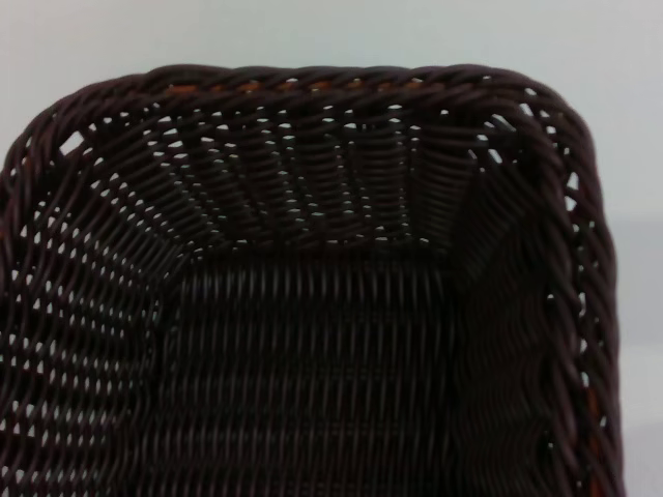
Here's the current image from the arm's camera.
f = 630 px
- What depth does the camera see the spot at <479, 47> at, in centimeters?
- Estimated at 34.4 cm.
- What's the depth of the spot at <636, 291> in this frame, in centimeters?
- Roughly 27.6 cm from the viewpoint.
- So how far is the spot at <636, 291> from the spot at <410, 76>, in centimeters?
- Best guess: 14.4 cm.
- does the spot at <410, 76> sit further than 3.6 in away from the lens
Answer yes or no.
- yes
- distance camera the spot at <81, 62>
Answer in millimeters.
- The camera is 399 mm from the spot at <81, 62>.
